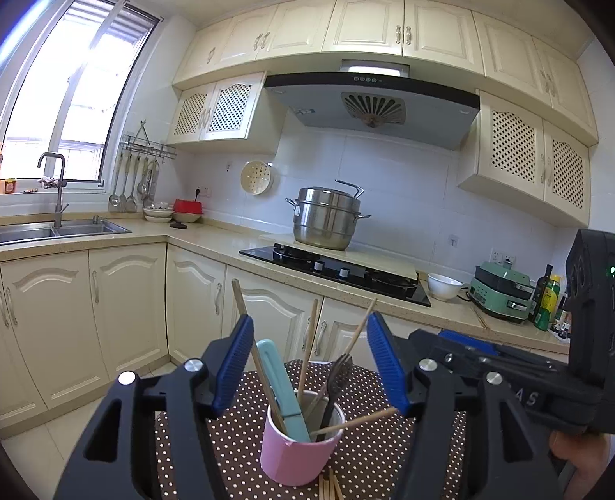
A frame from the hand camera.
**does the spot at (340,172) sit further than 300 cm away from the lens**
no

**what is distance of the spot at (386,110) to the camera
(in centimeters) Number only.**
80.1

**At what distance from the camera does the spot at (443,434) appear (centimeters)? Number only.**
4.4

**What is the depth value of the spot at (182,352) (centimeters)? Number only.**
100.7

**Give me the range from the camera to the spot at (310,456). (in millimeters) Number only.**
158

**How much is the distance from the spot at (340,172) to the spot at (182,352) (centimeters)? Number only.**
120.0

